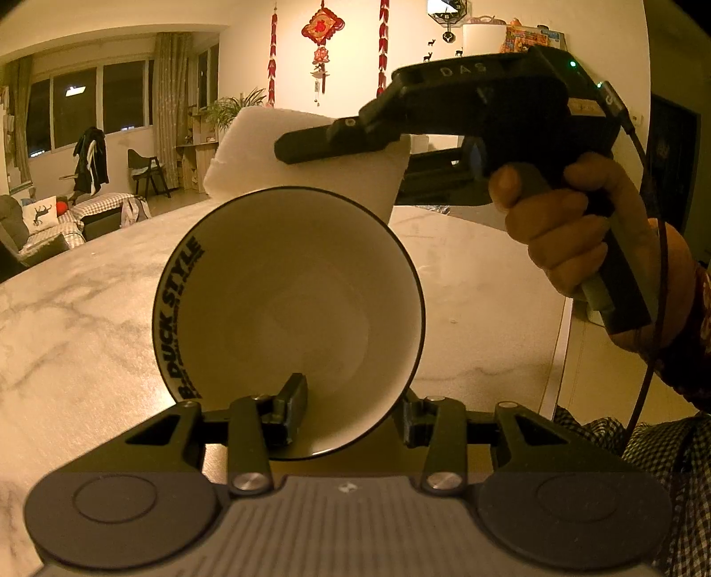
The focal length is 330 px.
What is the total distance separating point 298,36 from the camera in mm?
2786

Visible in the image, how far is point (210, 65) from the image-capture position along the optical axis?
129.63 inches

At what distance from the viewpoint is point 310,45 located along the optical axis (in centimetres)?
283.3

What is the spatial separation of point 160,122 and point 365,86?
2.757 metres

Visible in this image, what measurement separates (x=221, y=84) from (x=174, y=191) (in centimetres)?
163.7

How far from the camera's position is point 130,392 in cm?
25.6

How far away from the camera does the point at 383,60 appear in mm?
2744

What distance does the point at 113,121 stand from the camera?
9.534 feet

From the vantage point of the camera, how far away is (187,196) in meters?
3.791

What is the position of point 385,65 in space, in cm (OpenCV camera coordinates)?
(40.2, -272.0, 277.9)

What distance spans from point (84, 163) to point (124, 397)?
363.4cm

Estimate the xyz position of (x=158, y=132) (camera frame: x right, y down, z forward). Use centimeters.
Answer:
(-256.0, -253.2, 344.4)

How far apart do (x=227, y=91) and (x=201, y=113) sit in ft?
1.566

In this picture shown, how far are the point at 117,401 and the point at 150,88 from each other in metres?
5.000

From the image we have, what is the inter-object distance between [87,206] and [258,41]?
2766mm

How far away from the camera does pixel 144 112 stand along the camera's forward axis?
3.234 metres

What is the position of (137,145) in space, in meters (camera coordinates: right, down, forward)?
(-2.786, -2.318, 3.316)

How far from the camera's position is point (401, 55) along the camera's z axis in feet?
8.758
